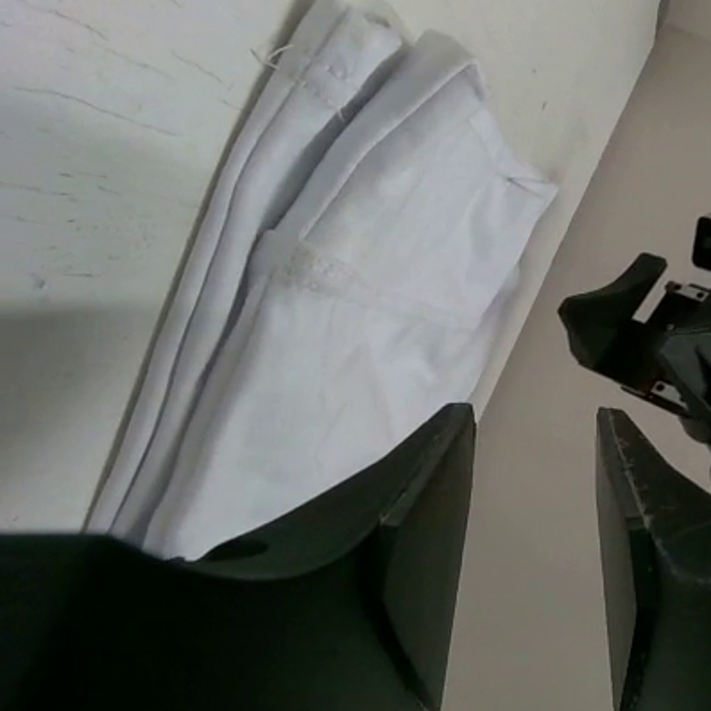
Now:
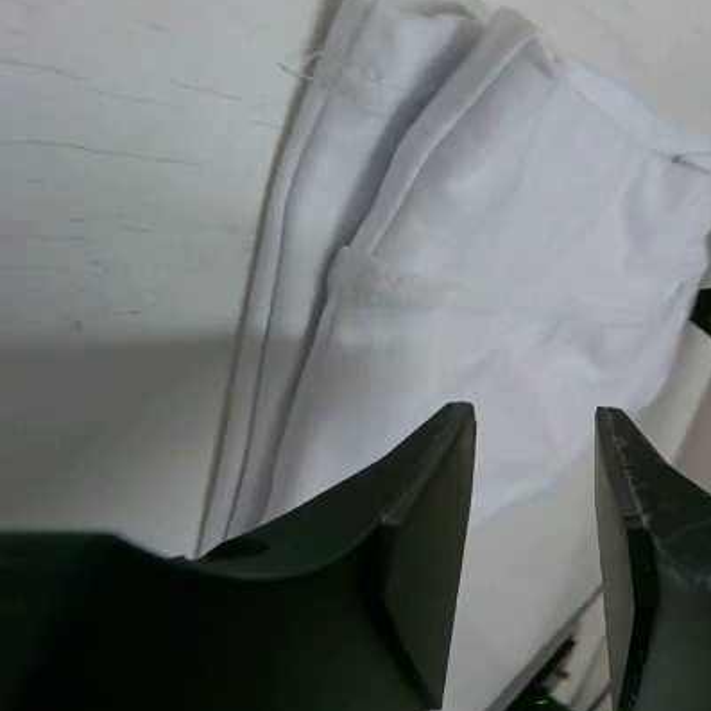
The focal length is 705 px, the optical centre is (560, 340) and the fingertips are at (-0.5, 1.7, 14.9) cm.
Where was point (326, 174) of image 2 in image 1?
[278, 159]
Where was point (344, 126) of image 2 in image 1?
[304, 116]
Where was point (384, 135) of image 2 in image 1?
[323, 129]
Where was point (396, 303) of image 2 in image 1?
[324, 287]
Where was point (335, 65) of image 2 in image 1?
[304, 59]
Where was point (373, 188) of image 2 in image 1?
[302, 178]
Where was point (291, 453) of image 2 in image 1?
[202, 431]
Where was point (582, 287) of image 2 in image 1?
[439, 290]
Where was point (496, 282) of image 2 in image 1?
[382, 279]
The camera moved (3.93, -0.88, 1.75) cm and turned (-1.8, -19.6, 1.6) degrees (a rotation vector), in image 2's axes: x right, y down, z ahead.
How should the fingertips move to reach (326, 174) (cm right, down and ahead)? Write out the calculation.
Match in image 1: (278, 159)
Lens distortion: small
With the camera's turn undone = (278, 159) rotated by (1.8, 19.6, -1.6) degrees = (527, 153)
Shift in x = 527 - 326 = 201 px
Pixels from centre = 527 - 560 = -33 px
Depth = (focal length · move right - pixels from centre · move ahead) / shift = (705 · 3.93 - (-33) · 1.75) / 201 = (2770.65 - (-57.75)) / 201 = 2828.4 / 201 = 14.1 cm
Right of the camera = (x - centre x) · depth / focal length = (326 - 560) · 14.1 / 705 = -4.7 cm
Down from the camera = (y - centre y) · depth / focal length = (174 - 340) · 14.1 / 705 = -3.3 cm
From the fingertips = (right, down, depth) - fingertips = (-4.7, -3.3, 14.1) - (-0.5, 1.7, 14.9) = (-4.2, -5.0, -0.8) cm
Between the fingers? no
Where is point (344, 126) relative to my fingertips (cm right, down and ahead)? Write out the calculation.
Match in image 1: (304, 116)
Lens distortion: small
With the camera's turn undone = (304, 116) rotated by (1.8, 19.6, -1.6) degrees = (548, 110)
Shift in x = 548 - 344 = 204 px
Pixels from centre = 548 - 560 = -12 px
Depth = (focal length · move right - pixels from centre · move ahead) / shift = (705 · 3.93 - (-12) · 1.75) / 204 = (2770.65 - (-21)) / 204 = 2791.65 / 204 = 13.7 cm
Right of the camera = (x - centre x) · depth / focal length = (344 - 560) · 13.7 / 705 = -4.2 cm
Down from the camera = (y - centre y) · depth / focal length = (126 - 340) · 13.7 / 705 = -4.2 cm
From the fingertips = (right, down, depth) - fingertips = (-4.2, -4.2, 13.7) - (-0.5, 1.7, 14.9) = (-3.7, -5.9, -1.2) cm
Between the fingers? no
